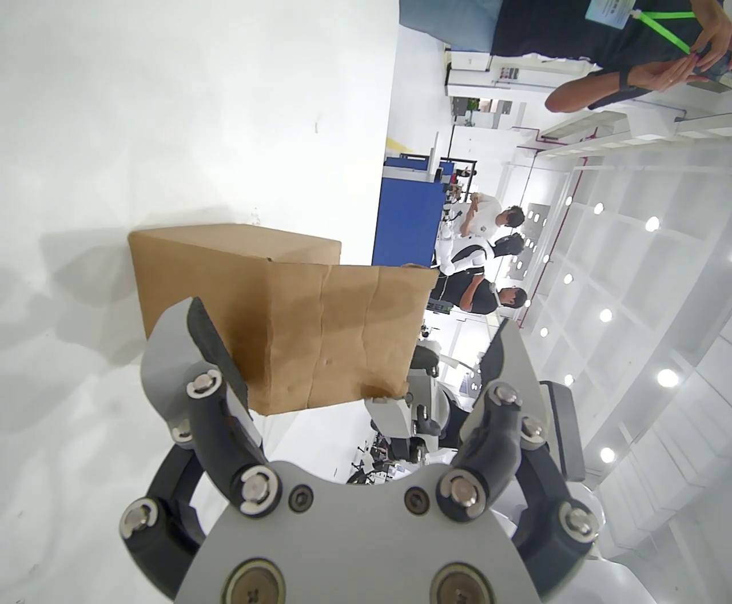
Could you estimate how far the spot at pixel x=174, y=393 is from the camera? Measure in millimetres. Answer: roughly 74 mm
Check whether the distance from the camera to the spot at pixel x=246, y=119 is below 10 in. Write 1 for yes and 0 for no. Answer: 1
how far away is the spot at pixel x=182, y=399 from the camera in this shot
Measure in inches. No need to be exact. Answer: roughly 3 in
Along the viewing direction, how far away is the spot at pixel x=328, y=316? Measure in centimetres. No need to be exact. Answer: roughly 13 cm
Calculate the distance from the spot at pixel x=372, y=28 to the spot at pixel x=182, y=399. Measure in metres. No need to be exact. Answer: roughly 0.48 m
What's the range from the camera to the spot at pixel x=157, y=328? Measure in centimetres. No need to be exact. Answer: roughly 8 cm
